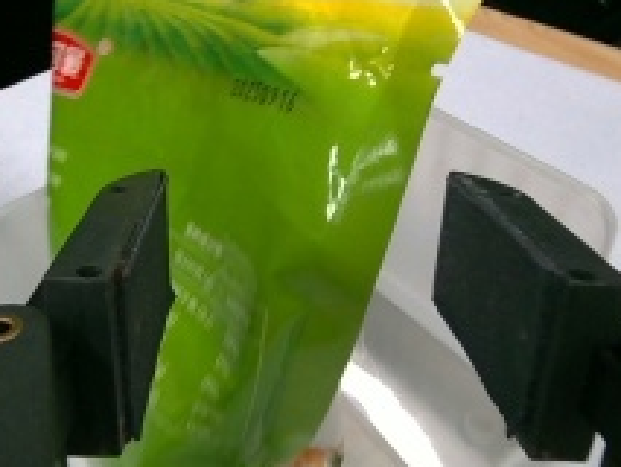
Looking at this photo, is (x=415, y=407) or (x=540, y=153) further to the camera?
(x=540, y=153)

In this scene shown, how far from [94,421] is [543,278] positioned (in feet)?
0.187

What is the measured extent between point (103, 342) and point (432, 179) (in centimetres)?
17.4

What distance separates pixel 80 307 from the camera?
2.81 inches

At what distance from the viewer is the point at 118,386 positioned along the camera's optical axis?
0.246ft

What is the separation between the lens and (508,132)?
1.164ft

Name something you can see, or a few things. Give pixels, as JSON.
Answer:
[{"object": "green bag", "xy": [260, 141]}]

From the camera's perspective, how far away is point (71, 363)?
0.240 ft

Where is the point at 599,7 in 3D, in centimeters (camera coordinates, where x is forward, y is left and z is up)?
(150.8, -66.5, 52.7)

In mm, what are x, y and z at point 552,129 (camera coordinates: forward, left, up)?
(355, -130, 57)

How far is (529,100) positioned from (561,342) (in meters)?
0.324

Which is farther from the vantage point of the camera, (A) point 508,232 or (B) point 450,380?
(B) point 450,380

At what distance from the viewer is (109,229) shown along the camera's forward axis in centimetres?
8.3

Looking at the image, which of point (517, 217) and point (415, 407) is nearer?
point (517, 217)

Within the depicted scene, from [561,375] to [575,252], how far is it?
0.015m

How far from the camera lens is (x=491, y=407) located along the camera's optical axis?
238 millimetres

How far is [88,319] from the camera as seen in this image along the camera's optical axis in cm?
7.2

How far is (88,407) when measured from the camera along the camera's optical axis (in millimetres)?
75
